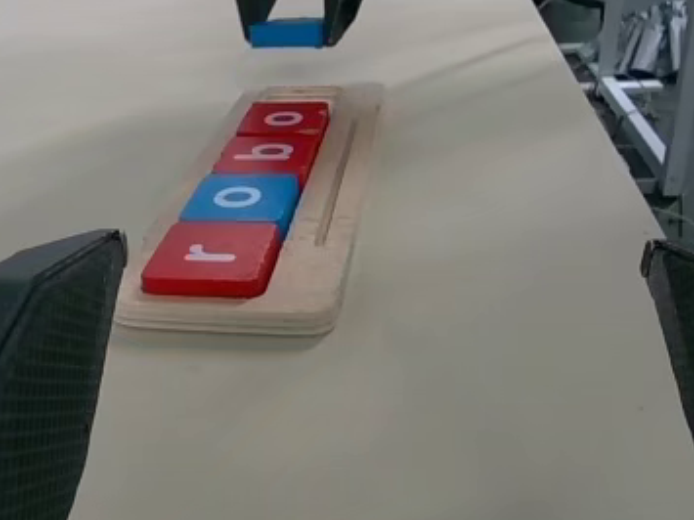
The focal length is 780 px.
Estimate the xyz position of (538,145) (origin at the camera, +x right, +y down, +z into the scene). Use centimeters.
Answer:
(6.6, -4.0, 26.5)

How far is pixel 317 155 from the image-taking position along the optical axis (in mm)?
255

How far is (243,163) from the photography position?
24.2 cm

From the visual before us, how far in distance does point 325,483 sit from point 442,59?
0.241 metres

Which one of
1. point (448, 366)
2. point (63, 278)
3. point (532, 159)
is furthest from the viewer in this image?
point (532, 159)

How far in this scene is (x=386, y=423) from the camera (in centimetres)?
15.6

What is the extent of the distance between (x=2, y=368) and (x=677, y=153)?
1.538 m

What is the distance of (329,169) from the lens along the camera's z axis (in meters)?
0.246

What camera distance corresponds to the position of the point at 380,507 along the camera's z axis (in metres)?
0.138

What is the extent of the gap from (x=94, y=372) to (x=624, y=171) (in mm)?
200

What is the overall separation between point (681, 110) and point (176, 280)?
1.407 meters

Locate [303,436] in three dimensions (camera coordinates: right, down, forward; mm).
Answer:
(-9, 35, 155)

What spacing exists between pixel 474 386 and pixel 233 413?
0.165ft

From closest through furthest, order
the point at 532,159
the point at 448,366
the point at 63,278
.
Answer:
the point at 63,278 < the point at 448,366 < the point at 532,159

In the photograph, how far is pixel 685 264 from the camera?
0.092 metres

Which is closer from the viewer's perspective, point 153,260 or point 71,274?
point 71,274

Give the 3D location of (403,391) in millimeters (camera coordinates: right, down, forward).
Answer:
(12, 27, 164)

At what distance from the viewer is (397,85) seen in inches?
12.45

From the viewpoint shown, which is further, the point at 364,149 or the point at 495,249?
the point at 364,149

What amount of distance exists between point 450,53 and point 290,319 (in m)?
0.210

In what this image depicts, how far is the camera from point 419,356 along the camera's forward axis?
174 millimetres

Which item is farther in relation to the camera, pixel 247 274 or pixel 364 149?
pixel 364 149

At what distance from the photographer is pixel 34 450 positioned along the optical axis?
72 mm
